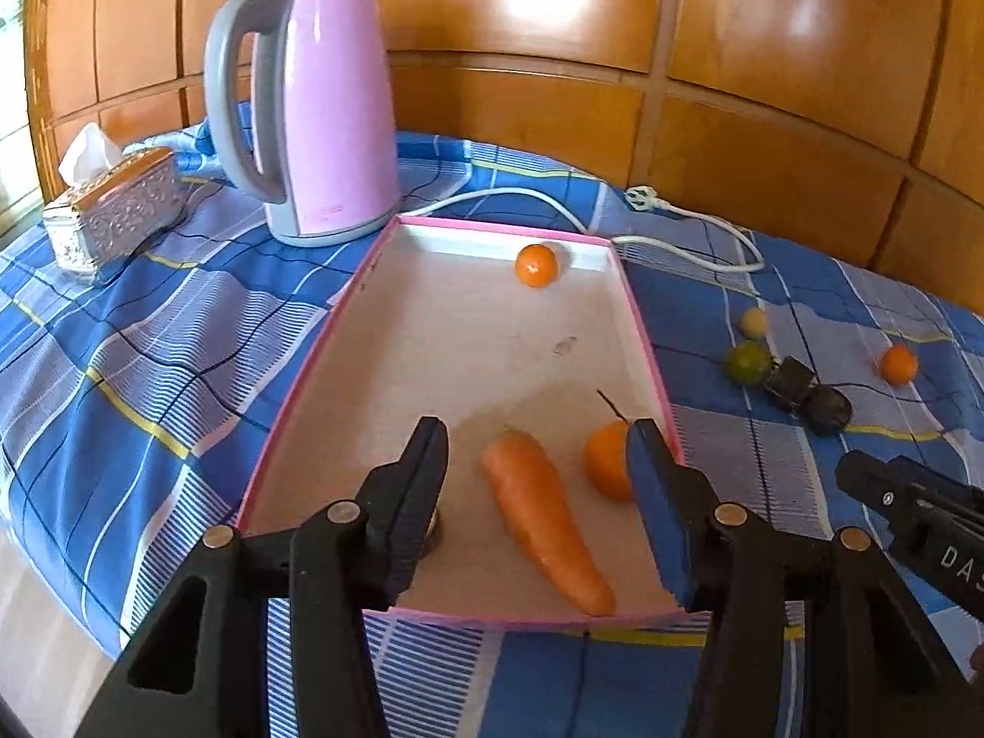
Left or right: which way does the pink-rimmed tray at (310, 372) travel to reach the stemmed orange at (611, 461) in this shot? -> right
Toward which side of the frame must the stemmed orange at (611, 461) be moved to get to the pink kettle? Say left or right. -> left
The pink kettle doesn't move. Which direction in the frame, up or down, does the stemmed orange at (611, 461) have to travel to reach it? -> up
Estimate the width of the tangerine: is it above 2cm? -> yep
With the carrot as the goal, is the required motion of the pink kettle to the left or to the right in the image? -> right
